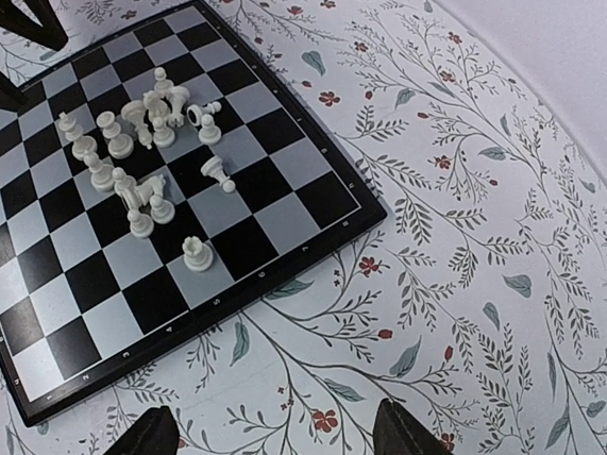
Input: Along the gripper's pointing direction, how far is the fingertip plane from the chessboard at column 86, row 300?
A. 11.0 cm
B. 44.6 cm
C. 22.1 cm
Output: A
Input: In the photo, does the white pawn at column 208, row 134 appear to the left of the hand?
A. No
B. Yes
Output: B
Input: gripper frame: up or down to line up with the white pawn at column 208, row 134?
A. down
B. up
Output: B
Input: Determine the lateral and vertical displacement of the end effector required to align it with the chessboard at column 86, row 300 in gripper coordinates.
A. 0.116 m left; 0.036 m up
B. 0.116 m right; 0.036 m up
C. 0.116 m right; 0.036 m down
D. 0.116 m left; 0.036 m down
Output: D
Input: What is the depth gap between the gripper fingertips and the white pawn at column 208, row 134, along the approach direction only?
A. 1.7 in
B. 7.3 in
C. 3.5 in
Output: B
